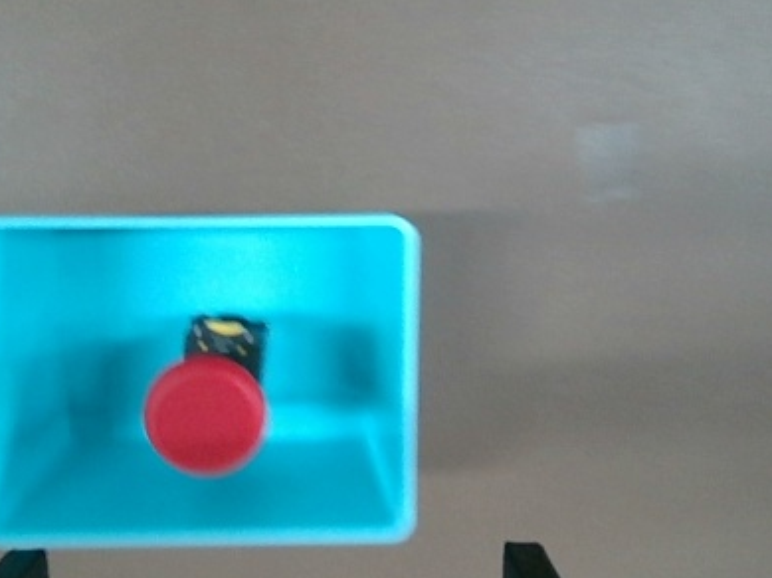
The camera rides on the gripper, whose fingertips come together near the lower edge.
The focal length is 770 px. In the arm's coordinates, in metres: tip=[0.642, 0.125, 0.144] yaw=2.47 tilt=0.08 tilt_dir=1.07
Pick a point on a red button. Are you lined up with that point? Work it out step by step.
Red button: at (206, 404)
Spot straight below the gripper: (298, 365)
Gap right in the image ≈ -0.025 m
Gap up in the image ≈ 0.011 m (measured in the arm's xy plane; from this camera angle, the point appears below the landing spot)
Image right, in the arm's axes = (cos(yaw), sin(yaw)) = (cos(2.47), sin(2.47)) = (-0.783, 0.622)
Image up, in the arm's axes = (-sin(yaw), cos(yaw)) = (-0.622, -0.783)
Move = gap right × image right + gap up × image up = -0.025 × (-0.783, 0.622) + 0.011 × (-0.622, -0.783) = (0.013, -0.024) m
Goal = tip + move = (0.642, 0.125) + (0.013, -0.024) = (0.655, 0.101) m
Distance to move = √(0.013² + (-0.024)²) = 0.027 m
Lined up (within 0.02 m)? 0.027 ≥ 0.02, so no
